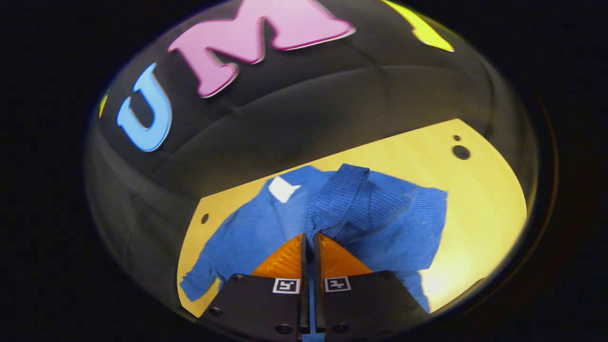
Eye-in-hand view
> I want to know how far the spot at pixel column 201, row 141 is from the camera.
~35.6 cm
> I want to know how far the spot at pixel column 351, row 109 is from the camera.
~31.6 cm
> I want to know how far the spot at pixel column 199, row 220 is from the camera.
~48.4 cm
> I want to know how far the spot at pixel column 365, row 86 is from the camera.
~26.3 cm
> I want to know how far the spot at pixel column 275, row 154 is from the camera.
~42.3 cm
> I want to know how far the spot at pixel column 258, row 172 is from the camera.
~48.1 cm
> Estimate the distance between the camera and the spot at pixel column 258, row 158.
~43.1 cm
